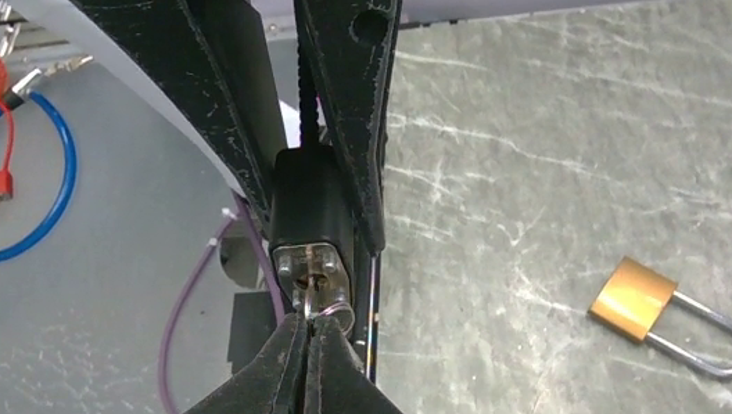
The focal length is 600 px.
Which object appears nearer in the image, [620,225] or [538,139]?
[620,225]

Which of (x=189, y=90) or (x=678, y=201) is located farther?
(x=678, y=201)

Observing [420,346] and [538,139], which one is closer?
[420,346]

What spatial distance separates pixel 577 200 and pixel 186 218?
14.76 inches

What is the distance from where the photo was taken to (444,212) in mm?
561

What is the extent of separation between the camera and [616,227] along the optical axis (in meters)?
0.525

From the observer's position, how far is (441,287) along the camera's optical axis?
52.7cm

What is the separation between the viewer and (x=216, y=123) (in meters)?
0.138

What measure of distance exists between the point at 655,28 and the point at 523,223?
0.248m

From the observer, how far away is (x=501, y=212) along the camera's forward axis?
1.808 ft

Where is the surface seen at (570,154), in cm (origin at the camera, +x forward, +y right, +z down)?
(56.7, 18.7, -4.7)

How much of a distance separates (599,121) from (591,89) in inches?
1.46

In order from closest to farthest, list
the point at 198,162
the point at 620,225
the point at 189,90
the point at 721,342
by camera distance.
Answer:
the point at 189,90 → the point at 721,342 → the point at 620,225 → the point at 198,162

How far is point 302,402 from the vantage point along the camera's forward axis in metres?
0.090

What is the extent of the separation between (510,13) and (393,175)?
24.2 centimetres

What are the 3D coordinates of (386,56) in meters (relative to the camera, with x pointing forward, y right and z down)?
(0.130, 0.004, -0.032)

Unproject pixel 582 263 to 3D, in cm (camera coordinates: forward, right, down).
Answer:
(51.5, 18.2, 4.9)

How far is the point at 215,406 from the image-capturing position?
0.279 feet

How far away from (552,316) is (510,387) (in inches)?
2.71

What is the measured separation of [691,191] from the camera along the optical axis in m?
0.529

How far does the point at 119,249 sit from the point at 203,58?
1.751ft

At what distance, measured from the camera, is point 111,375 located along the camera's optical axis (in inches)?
21.18

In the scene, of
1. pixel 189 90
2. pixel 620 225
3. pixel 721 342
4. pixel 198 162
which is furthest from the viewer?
pixel 198 162
